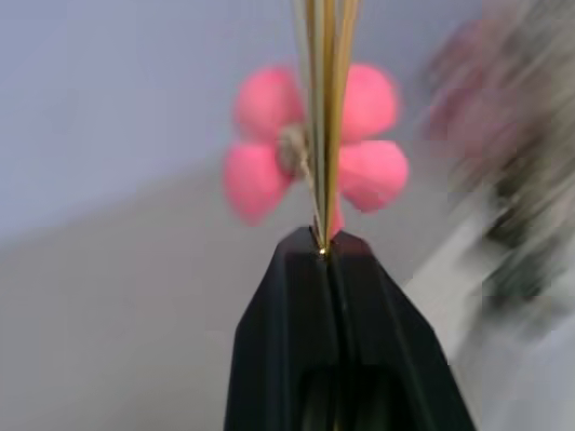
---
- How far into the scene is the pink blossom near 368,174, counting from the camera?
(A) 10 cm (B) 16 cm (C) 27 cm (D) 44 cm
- A
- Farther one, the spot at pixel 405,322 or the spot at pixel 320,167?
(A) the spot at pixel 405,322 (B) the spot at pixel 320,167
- B
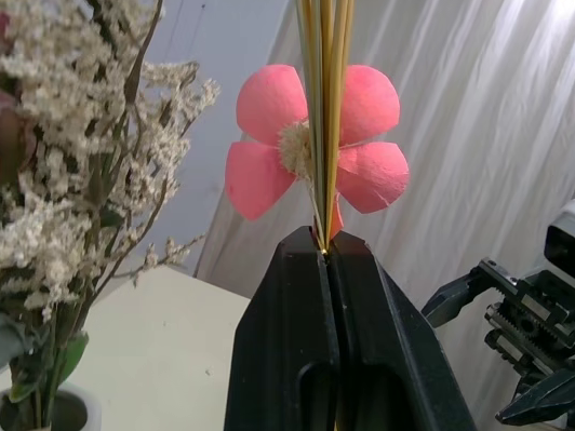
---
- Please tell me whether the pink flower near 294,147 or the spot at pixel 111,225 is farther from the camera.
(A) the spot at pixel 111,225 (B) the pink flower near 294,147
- A
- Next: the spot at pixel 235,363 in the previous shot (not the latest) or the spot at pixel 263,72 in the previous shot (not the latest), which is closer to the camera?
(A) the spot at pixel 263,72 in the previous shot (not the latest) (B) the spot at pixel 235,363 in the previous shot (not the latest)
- B
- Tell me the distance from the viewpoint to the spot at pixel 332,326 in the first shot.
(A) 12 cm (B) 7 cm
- B
